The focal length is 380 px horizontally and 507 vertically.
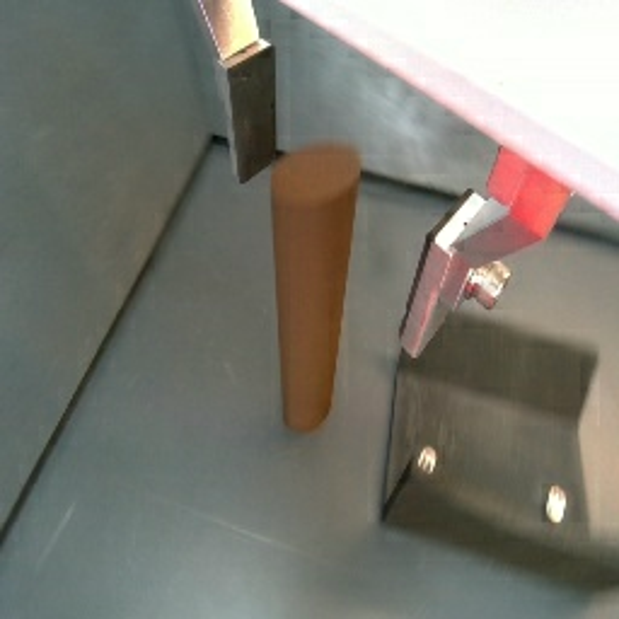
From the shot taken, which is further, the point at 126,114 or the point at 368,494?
the point at 126,114

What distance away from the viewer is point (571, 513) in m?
0.22

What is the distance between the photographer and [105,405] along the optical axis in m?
0.26

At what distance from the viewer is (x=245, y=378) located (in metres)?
0.27

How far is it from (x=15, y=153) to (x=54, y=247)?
49 millimetres

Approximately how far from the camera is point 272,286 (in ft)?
0.99

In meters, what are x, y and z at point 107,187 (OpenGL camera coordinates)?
(-0.149, 0.072, -0.288)

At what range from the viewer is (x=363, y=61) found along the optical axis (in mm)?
338

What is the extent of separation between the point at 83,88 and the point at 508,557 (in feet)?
1.19

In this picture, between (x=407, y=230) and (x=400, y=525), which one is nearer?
(x=400, y=525)

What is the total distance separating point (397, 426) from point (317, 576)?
0.08 metres

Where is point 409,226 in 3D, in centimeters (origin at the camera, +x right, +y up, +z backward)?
(9.5, 5.7, -33.5)

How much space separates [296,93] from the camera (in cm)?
35.5

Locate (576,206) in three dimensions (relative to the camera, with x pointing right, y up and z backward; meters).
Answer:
(0.238, 0.069, -0.324)

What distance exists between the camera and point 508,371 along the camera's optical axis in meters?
0.25

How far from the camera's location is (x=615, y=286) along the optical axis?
308 millimetres

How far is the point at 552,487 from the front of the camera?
229 mm

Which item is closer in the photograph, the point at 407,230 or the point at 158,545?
the point at 158,545

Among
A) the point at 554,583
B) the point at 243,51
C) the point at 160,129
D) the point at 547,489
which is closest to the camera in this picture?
the point at 243,51

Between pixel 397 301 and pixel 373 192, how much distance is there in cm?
9.6

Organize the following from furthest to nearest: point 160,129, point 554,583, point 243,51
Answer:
point 160,129
point 554,583
point 243,51

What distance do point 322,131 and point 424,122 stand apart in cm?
9.2

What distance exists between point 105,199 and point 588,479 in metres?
0.36
